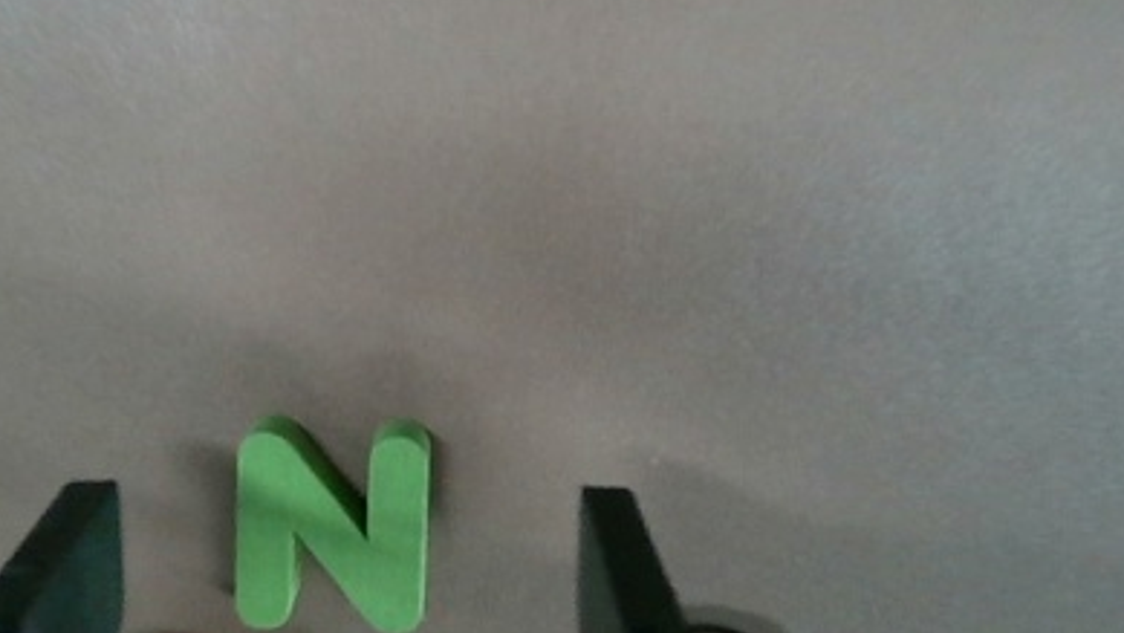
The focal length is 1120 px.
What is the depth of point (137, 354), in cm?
17.9
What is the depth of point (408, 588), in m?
0.173
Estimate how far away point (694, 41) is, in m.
0.172
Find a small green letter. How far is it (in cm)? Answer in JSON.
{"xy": [296, 498], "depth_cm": 17.2}
